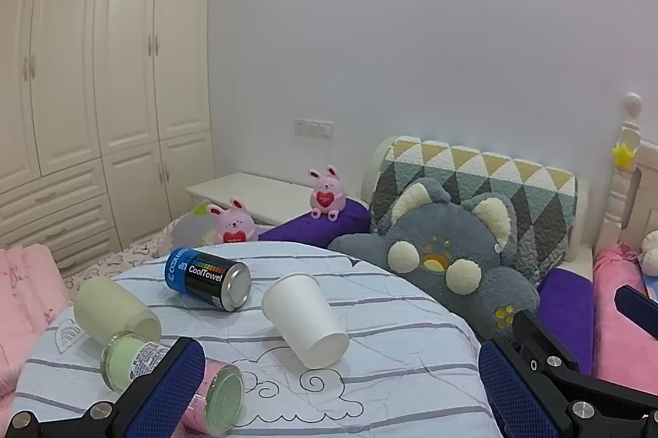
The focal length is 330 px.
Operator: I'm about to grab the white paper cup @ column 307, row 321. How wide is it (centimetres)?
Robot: 5.8 cm
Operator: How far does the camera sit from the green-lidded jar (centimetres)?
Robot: 23.9 cm
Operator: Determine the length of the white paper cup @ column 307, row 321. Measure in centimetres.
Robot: 10.6 cm
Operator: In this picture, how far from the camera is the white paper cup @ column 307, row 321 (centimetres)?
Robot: 31.7 cm
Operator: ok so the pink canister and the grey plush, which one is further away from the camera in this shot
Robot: the grey plush
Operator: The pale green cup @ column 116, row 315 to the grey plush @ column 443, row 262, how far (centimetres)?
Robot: 76.3 cm
